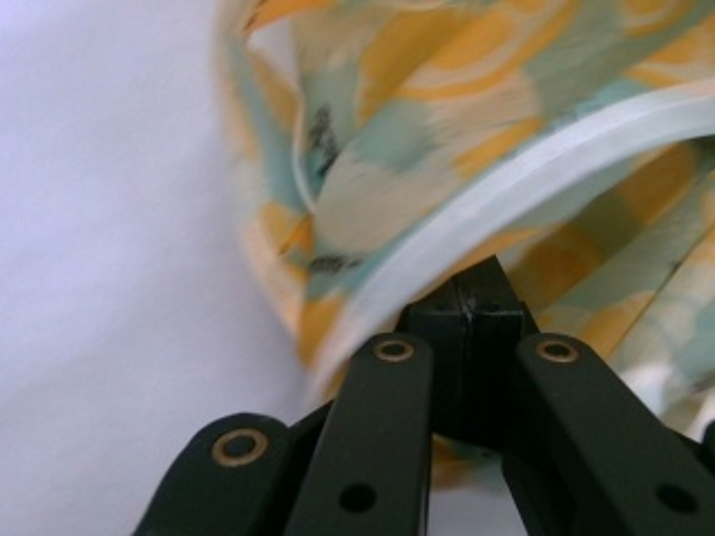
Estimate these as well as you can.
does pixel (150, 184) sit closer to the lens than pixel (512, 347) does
No
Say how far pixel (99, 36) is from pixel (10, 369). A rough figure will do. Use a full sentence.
The actual distance between pixel (99, 36) and pixel (10, 369) is close to 77 millimetres.
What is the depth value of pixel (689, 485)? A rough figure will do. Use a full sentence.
Pixel (689, 485) is at a depth of 46 millimetres.
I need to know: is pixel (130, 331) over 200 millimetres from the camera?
No
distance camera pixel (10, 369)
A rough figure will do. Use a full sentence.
The distance from the camera to pixel (10, 369) is 95 millimetres.
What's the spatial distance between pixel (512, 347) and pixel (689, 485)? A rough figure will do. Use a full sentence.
The vector from pixel (512, 347) to pixel (689, 485) has a length of 34 millimetres.
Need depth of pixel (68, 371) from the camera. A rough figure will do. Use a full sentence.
The z-distance from the camera to pixel (68, 371) is 97 millimetres.
